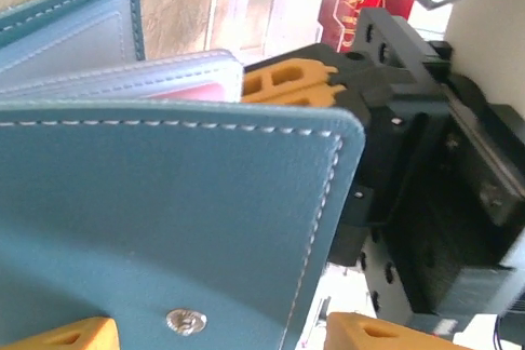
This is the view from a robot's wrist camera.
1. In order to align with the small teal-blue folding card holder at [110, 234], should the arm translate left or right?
left
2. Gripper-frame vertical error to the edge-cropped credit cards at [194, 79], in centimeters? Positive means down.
-5.2
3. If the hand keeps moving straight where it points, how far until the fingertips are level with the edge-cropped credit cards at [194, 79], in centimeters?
1.8
